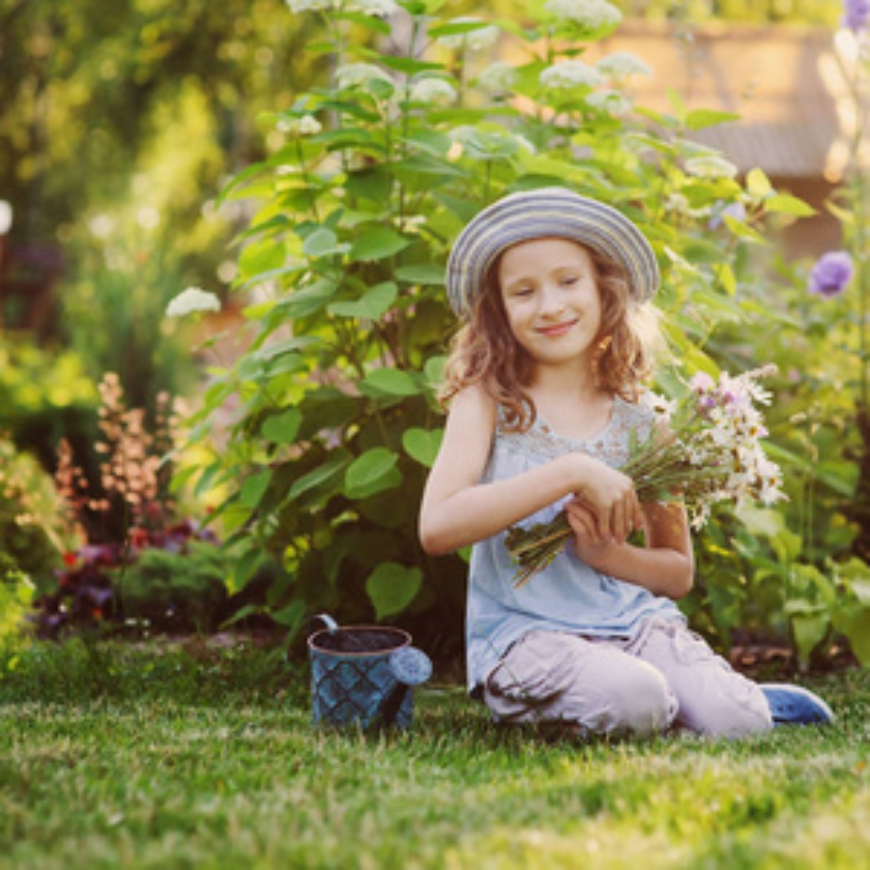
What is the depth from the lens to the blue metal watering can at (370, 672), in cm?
339.5
